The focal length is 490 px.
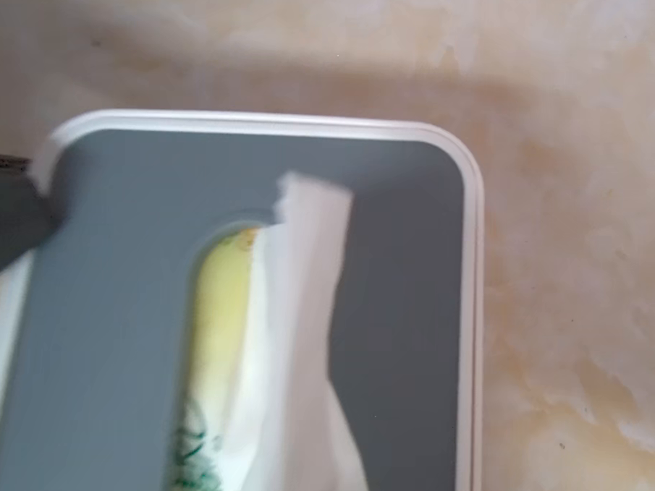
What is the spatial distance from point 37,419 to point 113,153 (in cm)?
6.6

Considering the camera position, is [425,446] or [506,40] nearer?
[425,446]

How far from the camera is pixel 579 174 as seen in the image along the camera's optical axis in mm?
182

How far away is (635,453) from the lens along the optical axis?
0.496 ft

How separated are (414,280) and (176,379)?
63 millimetres

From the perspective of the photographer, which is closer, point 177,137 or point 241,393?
point 241,393

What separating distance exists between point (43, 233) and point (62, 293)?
0.050 feet

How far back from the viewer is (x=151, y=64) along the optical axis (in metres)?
0.24

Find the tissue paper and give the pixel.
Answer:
(308,366)

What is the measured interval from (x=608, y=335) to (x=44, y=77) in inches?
9.91

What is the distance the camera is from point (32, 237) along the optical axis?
150 mm

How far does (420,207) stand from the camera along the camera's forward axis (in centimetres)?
12.9

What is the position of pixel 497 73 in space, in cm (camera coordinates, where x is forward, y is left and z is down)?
(20.2, -7.4, -7.0)

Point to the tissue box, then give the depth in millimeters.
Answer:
[413,292], 125 millimeters

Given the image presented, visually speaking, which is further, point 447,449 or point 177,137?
point 177,137

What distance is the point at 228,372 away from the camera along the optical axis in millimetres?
136

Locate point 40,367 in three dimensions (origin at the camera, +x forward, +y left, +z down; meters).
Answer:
(0.145, 0.068, 0.029)

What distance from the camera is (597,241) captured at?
0.570 ft

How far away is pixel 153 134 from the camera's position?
15.4 centimetres
